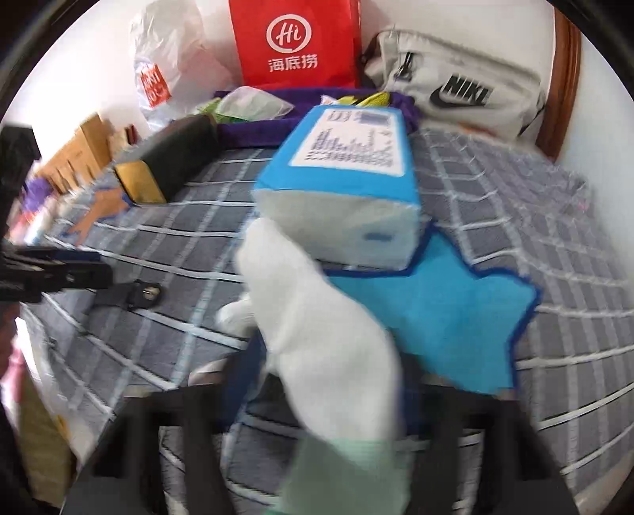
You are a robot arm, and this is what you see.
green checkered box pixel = green checkered box not found
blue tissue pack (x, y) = x=344, y=190
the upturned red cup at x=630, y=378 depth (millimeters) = no upturned red cup visible
